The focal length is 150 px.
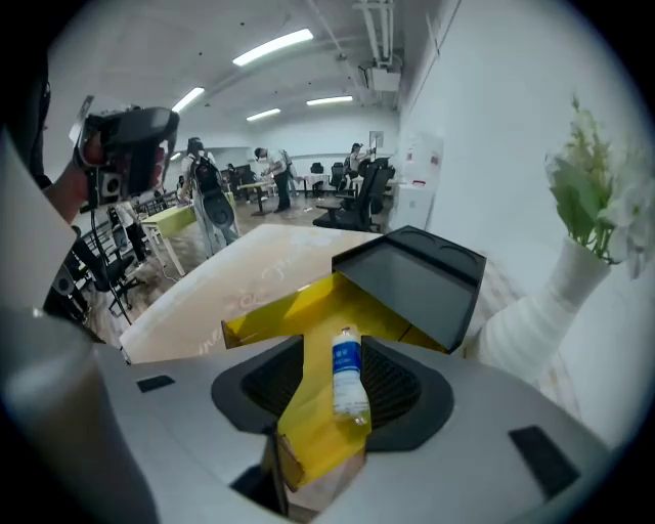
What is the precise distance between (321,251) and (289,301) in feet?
0.726

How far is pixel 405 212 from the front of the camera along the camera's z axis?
124.9 cm

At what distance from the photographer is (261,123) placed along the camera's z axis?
4.299 meters

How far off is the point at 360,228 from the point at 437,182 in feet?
2.677

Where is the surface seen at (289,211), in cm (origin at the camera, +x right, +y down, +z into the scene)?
(-102.8, -130.6, 392.9)

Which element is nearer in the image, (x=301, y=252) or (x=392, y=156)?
(x=301, y=252)

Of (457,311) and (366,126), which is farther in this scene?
(366,126)

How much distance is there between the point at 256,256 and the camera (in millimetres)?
408

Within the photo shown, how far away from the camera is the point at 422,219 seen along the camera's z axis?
1.227 m

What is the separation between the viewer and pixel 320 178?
4860mm

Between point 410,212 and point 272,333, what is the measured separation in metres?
1.412

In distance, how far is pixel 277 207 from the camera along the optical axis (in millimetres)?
4218

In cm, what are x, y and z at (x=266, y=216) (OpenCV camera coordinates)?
(-154.9, -111.4, 367.5)

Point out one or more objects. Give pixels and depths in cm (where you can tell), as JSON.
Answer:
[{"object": "bottle", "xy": [348, 374]}, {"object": "yellow floor", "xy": [306, 306], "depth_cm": 25.4}]

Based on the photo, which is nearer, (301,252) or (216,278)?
(216,278)

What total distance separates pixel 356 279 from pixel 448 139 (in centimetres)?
133.0

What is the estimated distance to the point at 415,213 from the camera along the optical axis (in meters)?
1.224

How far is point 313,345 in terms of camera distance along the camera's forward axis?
19.9 centimetres
